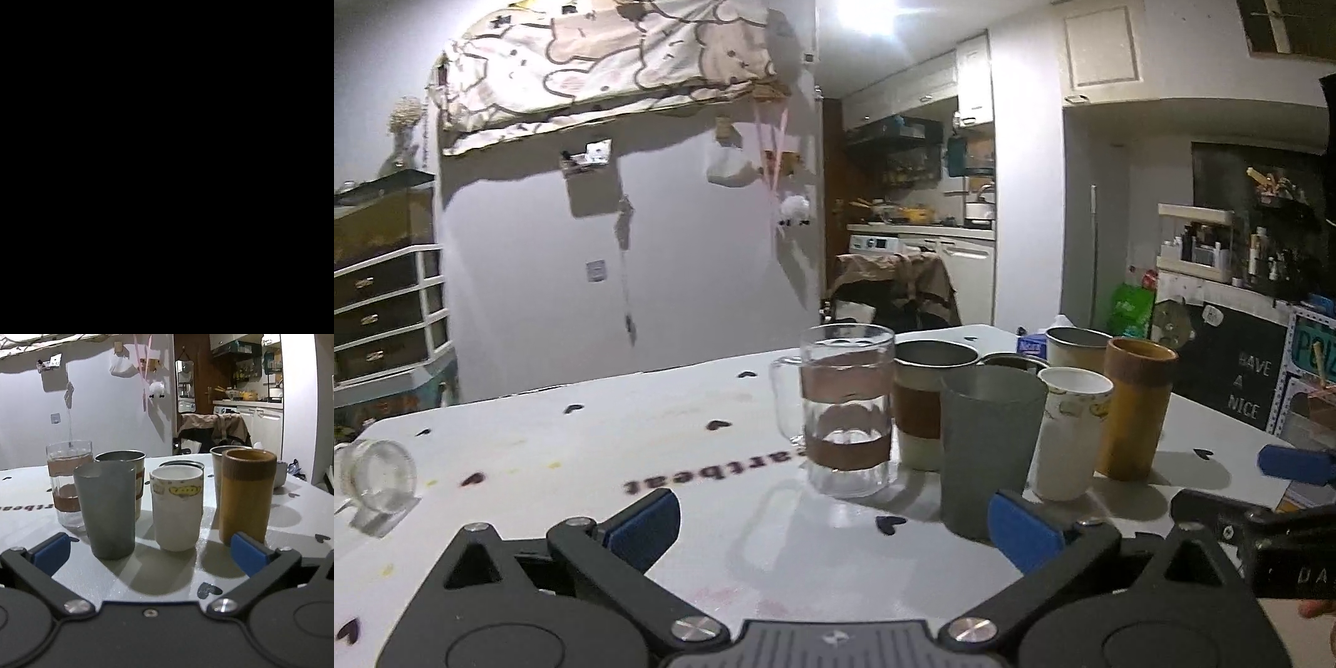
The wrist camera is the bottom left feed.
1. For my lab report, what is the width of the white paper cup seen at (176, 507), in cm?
6.1
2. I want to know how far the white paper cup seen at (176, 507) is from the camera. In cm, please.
28.3
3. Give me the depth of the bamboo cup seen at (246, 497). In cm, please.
28.3
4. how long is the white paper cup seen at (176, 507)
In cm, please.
11.8
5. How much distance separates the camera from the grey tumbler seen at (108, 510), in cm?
28.1
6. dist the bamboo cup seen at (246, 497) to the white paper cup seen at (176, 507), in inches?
3.4
